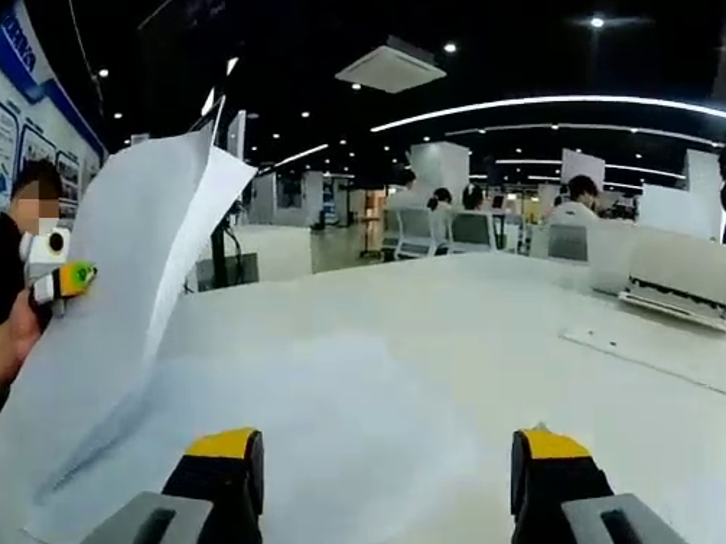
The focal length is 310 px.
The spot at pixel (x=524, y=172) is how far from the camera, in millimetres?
4878 millimetres
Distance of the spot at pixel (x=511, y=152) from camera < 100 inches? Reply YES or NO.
NO
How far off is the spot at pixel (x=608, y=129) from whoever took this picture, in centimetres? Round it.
333 centimetres
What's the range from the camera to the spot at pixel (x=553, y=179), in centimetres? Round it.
457 centimetres
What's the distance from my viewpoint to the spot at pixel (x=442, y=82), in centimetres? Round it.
347 centimetres
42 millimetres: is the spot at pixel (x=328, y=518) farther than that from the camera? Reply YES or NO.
YES
